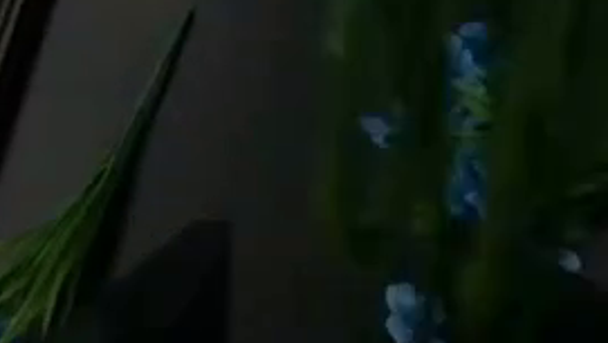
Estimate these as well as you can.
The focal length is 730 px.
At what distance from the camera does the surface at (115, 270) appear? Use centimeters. ~41.1 cm
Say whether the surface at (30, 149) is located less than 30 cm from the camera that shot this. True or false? false
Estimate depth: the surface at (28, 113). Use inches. ~19.7 in
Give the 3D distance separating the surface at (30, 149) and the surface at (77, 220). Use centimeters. ~9.4 cm
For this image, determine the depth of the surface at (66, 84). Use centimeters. ~50.0 cm
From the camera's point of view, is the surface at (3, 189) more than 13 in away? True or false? true
